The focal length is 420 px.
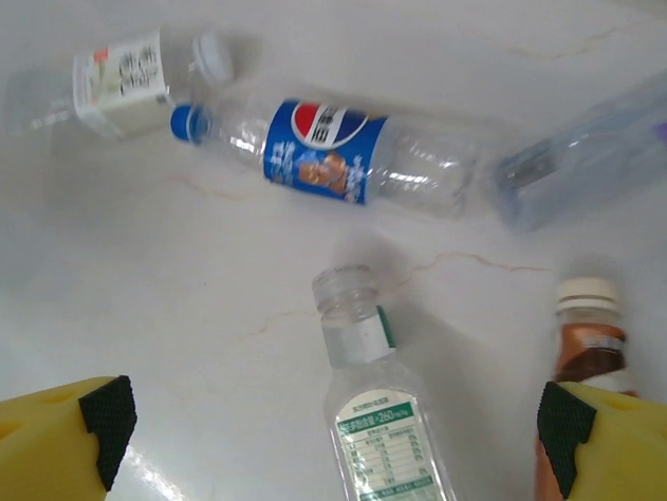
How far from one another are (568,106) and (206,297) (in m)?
0.30

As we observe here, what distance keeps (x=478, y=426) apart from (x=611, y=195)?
0.18 metres

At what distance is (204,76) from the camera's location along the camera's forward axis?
0.34m

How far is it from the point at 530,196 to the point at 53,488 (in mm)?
244

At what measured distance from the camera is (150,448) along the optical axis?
294 millimetres

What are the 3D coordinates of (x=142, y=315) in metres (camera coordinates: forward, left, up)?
(0.324, 0.150, -0.051)

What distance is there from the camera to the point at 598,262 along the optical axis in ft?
0.88

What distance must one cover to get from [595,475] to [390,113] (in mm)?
293

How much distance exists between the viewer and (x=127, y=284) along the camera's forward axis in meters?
0.33

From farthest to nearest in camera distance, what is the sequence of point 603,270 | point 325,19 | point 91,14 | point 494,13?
point 91,14
point 325,19
point 494,13
point 603,270

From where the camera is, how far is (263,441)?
28.0cm

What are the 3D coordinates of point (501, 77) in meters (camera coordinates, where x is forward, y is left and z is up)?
(0.317, -0.129, 0.133)

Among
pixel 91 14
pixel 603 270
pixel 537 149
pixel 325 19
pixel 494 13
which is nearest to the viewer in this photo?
pixel 537 149

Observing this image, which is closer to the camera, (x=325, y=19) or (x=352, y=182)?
(x=352, y=182)

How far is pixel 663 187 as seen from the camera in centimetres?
27.2

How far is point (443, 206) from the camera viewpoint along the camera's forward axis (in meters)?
0.29

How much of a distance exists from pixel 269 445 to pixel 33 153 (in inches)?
13.91

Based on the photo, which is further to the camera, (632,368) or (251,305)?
(251,305)

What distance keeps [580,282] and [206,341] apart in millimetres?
253

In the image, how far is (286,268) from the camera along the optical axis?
1.017 ft

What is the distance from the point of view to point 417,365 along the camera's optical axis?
273mm

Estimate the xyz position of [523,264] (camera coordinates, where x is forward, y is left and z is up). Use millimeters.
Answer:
(277, -127, -10)

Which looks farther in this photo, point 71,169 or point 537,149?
point 71,169
